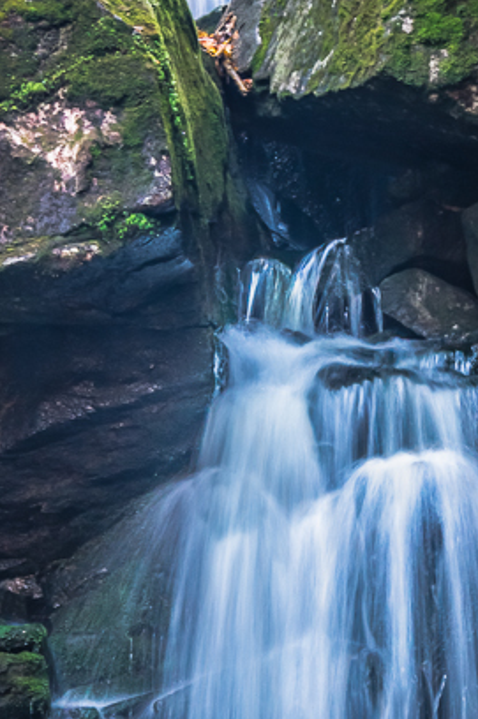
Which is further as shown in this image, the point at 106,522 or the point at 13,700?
the point at 106,522

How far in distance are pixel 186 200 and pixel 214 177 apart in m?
1.83

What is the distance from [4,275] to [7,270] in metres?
0.06

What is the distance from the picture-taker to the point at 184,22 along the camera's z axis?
12314 millimetres

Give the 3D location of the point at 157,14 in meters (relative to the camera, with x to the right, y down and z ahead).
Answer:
(-0.78, -3.27, 11.16)

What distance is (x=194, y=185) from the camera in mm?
10682

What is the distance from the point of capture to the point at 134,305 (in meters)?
10.5

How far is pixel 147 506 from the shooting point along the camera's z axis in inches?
439

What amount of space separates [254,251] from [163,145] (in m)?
3.53

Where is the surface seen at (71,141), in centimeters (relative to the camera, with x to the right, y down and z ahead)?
(-147, -186, 991)

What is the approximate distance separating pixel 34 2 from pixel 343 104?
3099 millimetres

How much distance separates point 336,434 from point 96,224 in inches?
124

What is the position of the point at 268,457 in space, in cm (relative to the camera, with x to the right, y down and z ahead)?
(31, 101, 1093)

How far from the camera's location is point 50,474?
10934mm

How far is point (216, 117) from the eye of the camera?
487 inches

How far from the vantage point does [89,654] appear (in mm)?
10099

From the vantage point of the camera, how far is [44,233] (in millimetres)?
9583

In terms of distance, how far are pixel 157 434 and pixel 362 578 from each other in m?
2.73

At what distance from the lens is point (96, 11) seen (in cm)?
1034

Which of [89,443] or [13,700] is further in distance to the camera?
[89,443]
